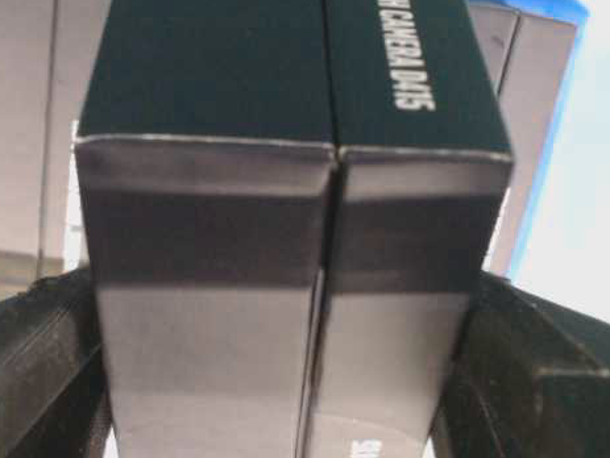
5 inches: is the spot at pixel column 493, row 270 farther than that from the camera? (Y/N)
Y

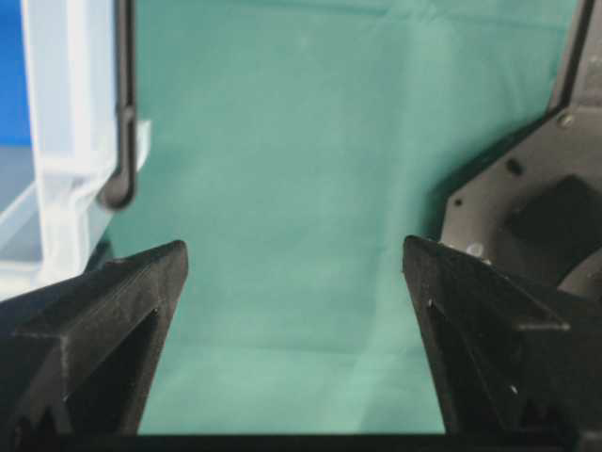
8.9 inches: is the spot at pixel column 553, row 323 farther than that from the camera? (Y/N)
N

